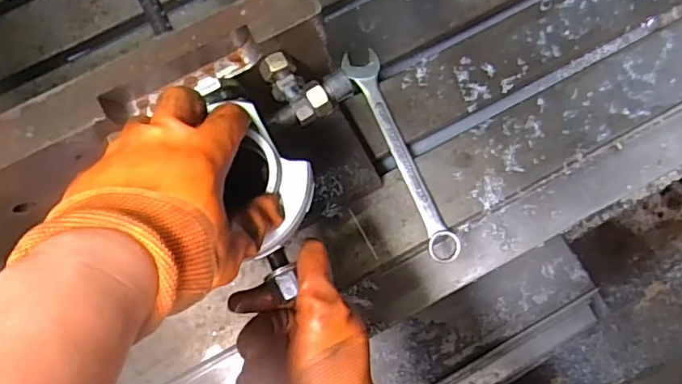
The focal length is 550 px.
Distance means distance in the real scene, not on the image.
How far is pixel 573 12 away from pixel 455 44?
153 mm

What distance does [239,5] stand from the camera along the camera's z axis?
0.414 meters

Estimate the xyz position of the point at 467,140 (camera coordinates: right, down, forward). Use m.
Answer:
(0.146, -0.059, 0.627)

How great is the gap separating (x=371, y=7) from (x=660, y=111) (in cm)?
36.8

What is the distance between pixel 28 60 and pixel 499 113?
1.836ft

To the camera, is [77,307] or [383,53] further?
[383,53]

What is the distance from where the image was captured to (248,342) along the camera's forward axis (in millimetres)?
393

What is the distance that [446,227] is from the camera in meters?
0.606

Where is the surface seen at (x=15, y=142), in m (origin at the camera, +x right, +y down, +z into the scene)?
(-0.227, -0.035, 0.395)

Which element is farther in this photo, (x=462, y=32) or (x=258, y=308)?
(x=462, y=32)

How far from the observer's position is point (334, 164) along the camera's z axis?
0.588 m

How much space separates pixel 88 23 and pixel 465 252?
0.536 m

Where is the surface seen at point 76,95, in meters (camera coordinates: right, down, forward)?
(-0.191, -0.070, 0.405)

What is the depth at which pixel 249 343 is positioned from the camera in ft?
1.285

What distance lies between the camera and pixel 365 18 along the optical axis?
0.666 meters

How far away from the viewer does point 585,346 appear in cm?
104.8

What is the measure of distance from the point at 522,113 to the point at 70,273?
21.07 inches

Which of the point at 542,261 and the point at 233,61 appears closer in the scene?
the point at 233,61

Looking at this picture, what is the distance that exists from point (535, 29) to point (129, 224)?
22.08 inches

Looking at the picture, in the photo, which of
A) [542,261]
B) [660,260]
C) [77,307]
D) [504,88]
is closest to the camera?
[77,307]

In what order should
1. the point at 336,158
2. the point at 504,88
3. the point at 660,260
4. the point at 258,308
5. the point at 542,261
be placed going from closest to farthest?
the point at 258,308
the point at 336,158
the point at 504,88
the point at 542,261
the point at 660,260

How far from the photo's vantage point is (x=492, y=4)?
67.3 centimetres

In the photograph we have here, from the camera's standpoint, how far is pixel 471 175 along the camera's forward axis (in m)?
0.621
